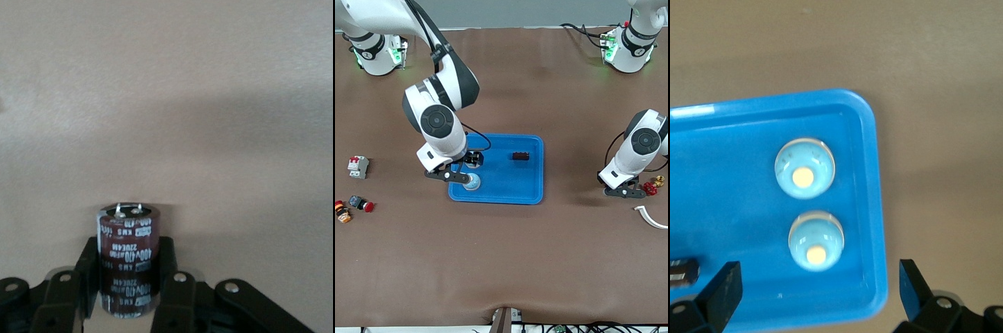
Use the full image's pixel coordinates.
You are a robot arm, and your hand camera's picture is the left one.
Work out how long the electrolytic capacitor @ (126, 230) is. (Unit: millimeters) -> Around 50 millimetres.
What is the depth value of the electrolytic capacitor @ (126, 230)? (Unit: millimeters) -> Around 126 millimetres.
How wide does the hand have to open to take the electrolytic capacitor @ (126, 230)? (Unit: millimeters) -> Around 24 millimetres.
